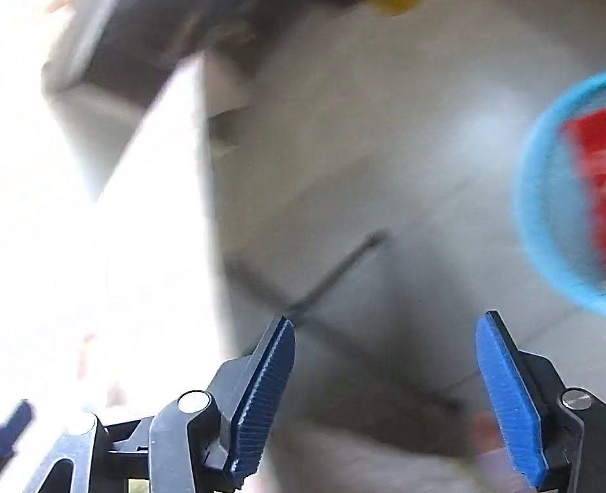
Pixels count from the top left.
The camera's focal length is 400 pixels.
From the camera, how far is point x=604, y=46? 42 centimetres
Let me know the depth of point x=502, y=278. 53 centimetres
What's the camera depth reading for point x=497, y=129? 58 centimetres
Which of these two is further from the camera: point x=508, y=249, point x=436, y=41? Point x=436, y=41
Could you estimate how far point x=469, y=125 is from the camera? 62 centimetres
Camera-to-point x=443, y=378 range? 58 centimetres
